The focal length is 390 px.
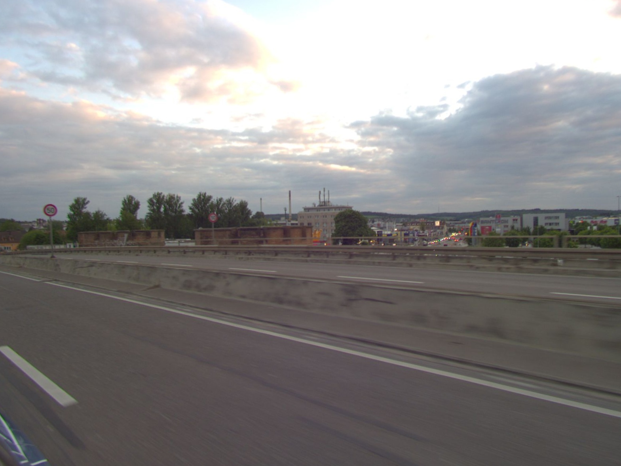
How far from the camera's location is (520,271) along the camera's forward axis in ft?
41.6

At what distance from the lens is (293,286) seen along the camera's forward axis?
24.5ft

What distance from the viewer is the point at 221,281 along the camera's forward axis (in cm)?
913

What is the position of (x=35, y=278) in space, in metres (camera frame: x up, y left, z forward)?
(-1.90, 11.63, 17.00)

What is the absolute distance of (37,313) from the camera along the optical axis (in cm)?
833

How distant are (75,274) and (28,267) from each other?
7.84 m

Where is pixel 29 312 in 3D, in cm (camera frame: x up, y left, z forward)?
(-162, 583, 836)

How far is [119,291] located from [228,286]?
168 inches

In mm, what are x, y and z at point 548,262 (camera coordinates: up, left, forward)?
(-938, -7807, 12765)

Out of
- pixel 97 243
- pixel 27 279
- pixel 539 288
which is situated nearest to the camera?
pixel 539 288

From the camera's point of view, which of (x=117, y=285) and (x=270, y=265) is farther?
(x=270, y=265)

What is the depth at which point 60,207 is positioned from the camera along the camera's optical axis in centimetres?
1970

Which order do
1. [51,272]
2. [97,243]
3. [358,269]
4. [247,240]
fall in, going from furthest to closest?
[97,243] → [247,240] → [51,272] → [358,269]

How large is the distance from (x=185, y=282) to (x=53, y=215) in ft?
44.2

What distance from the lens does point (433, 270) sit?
1447cm

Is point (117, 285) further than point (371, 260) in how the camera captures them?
No

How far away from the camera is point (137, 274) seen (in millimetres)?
12192

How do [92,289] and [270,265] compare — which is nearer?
[92,289]

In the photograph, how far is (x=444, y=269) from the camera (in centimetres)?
1452

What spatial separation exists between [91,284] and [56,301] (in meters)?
3.48

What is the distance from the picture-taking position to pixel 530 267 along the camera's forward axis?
12667 mm

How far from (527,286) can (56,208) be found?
20649mm

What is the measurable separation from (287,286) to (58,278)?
1287cm
